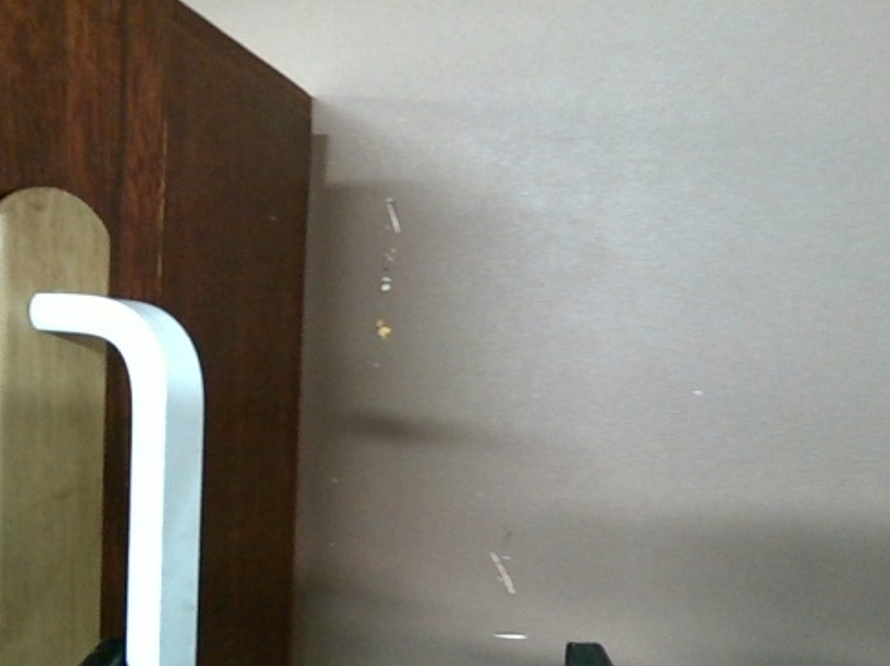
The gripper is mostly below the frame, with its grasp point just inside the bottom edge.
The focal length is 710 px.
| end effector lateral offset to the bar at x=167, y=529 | Left: 0.03 m. |
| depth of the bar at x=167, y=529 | 0.13 m. |
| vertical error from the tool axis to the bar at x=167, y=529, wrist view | Up: 0.04 m. |
